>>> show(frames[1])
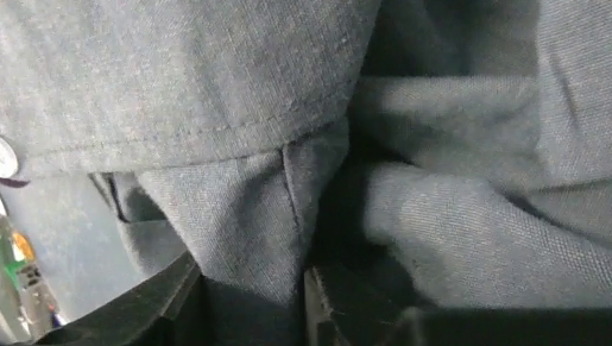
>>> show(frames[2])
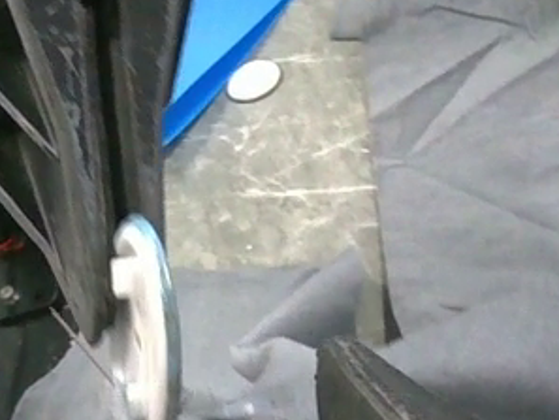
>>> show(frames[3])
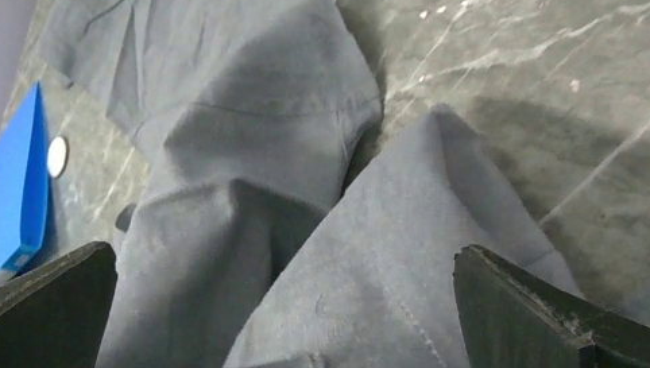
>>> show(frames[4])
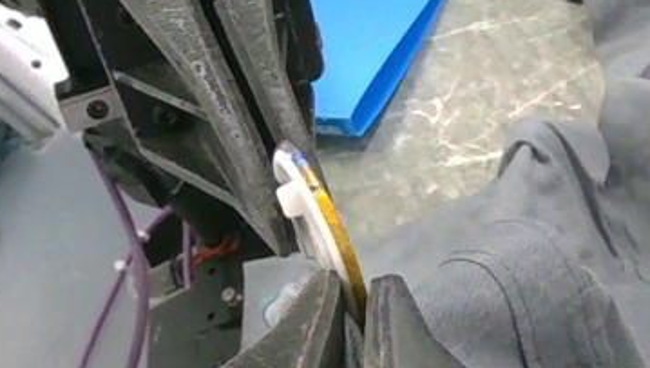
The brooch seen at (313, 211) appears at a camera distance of 6.1 inches.
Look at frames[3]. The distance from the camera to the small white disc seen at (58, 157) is 23.4 inches.
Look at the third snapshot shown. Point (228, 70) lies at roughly 12.4 inches from the camera.
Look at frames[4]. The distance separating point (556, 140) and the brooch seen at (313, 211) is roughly 11.8 inches.
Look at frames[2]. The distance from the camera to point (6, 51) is 7.1 inches.
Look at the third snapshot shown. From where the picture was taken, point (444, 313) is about 6.7 inches away.
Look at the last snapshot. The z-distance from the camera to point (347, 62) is 24.4 inches.
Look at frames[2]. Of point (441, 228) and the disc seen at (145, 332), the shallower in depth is the disc seen at (145, 332).
